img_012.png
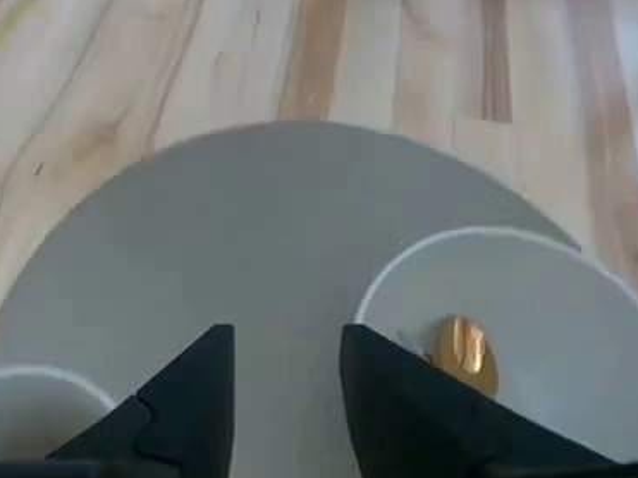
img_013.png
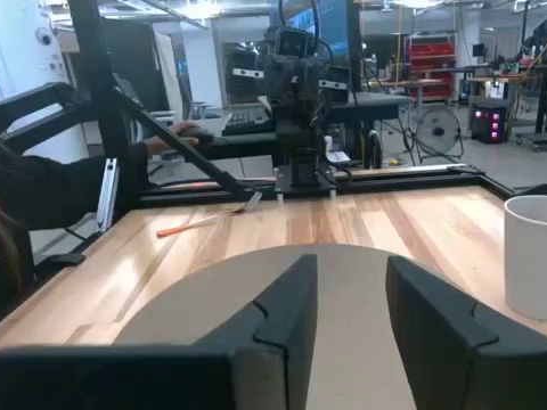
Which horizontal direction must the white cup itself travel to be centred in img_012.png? Right.
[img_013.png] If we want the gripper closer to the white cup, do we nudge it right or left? Right.
